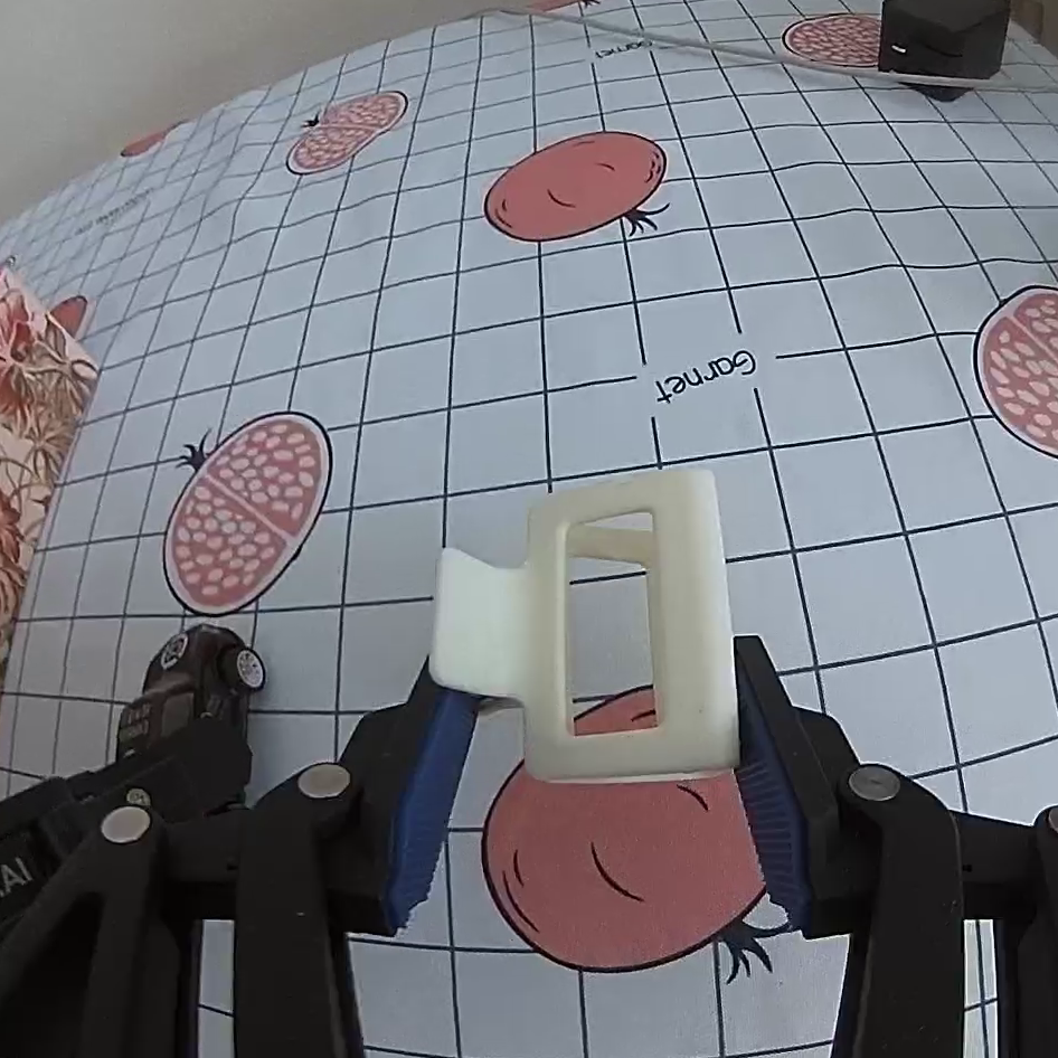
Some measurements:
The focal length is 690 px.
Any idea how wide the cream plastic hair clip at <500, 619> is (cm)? 4.6
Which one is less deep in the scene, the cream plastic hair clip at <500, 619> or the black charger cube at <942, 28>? cream plastic hair clip
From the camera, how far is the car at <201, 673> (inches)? 5.8
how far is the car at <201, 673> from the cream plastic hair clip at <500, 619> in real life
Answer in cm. 9.4
